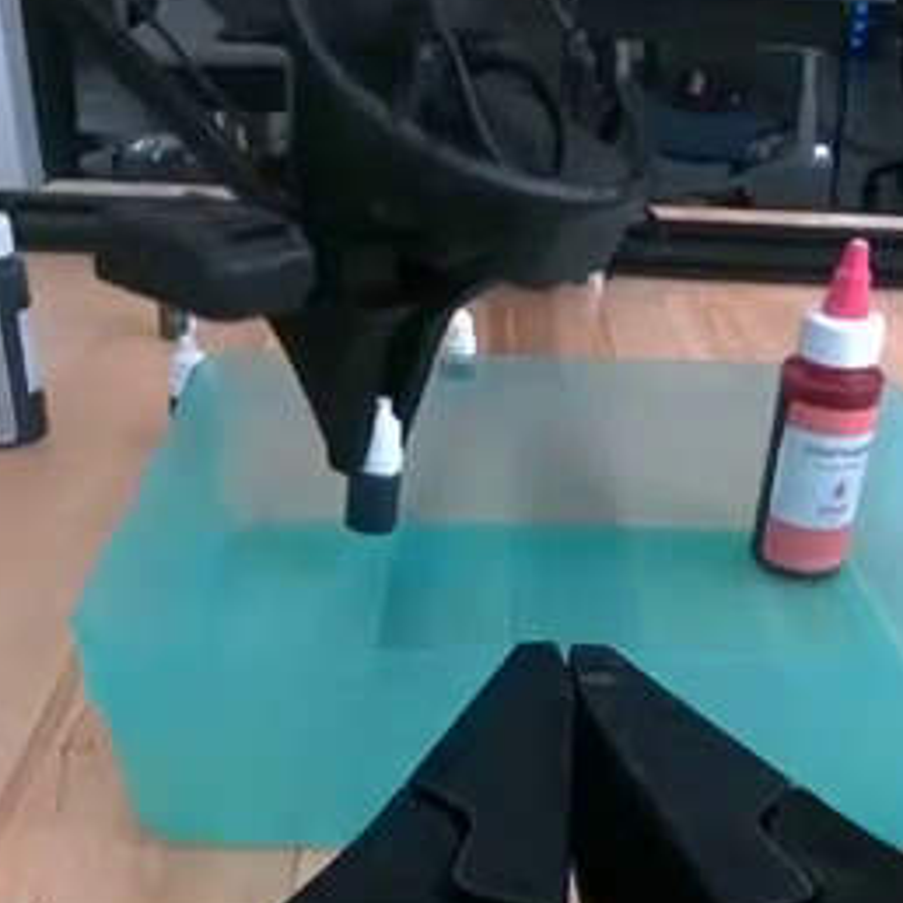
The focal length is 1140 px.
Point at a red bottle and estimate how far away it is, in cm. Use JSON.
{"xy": [824, 421], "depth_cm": 38.6}
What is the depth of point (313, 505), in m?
0.440
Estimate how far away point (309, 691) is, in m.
0.268
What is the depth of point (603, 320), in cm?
65.8
